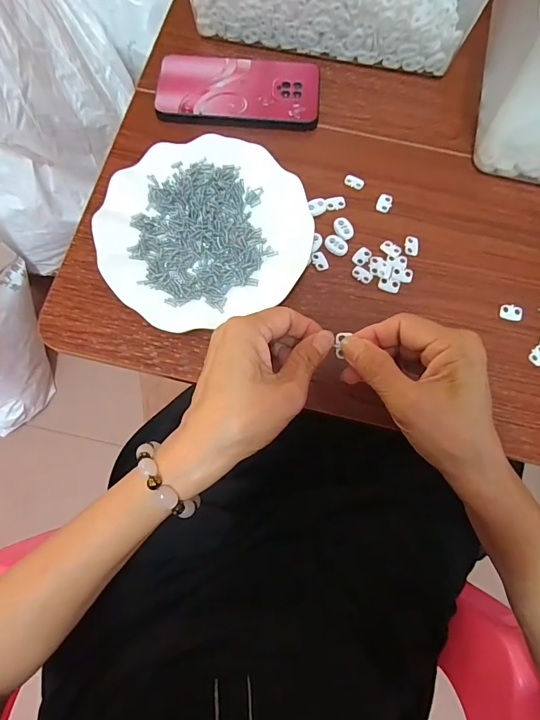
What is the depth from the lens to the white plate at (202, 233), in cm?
35.2
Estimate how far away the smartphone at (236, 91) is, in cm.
40.1
